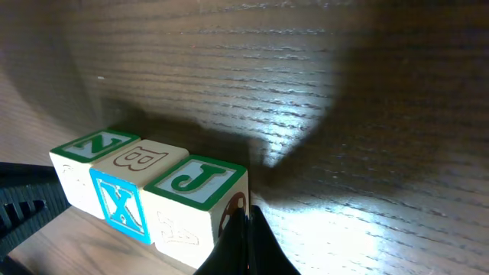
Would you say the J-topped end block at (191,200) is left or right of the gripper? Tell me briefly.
With the gripper as reference, the J-topped end block at (191,200) sits to the left.
